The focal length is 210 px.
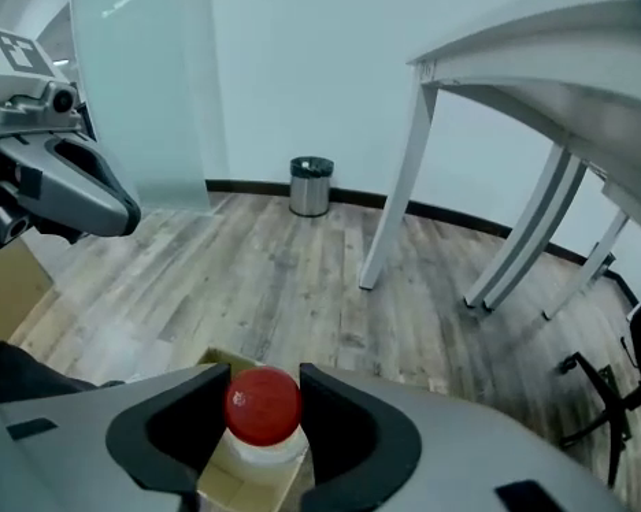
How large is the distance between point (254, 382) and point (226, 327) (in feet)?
2.04

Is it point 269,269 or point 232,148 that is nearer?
point 269,269

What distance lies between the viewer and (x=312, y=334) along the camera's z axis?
0.66 meters

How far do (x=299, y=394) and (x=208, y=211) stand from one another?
130.8 centimetres

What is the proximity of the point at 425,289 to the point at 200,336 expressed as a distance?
89.2 cm

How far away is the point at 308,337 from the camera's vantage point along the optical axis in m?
0.65

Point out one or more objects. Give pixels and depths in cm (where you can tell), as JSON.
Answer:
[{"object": "red cap", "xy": [263, 407], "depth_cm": 8.3}, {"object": "box", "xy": [244, 496]}, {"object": "steel bin", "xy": [311, 188], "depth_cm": 109.1}]

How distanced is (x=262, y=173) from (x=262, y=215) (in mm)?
345

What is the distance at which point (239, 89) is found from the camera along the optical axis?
3.128 ft

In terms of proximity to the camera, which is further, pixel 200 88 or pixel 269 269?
pixel 200 88

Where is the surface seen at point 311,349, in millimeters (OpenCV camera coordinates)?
(-20, 291, 615)

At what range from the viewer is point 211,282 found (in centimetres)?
75.0

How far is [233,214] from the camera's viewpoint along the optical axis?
3.766 ft

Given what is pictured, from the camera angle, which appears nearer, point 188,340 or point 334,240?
point 188,340

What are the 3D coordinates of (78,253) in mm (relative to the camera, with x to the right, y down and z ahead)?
(-1422, -23, 722)

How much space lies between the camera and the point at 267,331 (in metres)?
0.64

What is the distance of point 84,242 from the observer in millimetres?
795

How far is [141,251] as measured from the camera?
32.33 inches
